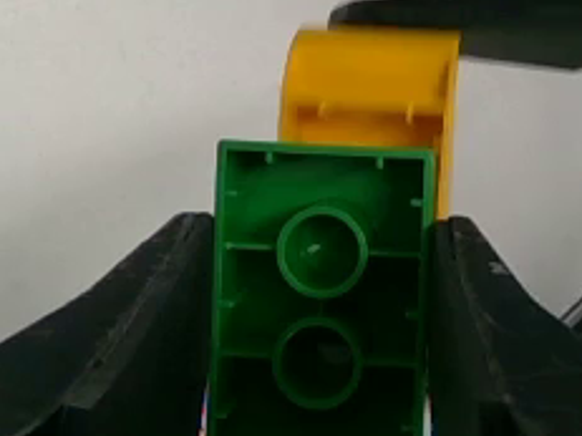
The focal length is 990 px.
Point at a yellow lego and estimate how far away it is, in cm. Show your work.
Position in the image: (376, 86)
Edge pixels: (280, 115), (451, 125)
Apparent span = sqrt((451 - 280)^2 + (125 - 115)^2) = 171 px
True span ≈ 3.1 cm
Distance from the camera = focal length * true span / apparent span = 990 * 3.1 / 171 = 17.9 cm
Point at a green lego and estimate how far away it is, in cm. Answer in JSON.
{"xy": [321, 273], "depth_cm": 13.7}
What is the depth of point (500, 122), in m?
0.624
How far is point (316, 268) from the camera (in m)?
0.137
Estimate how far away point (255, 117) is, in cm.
46.8
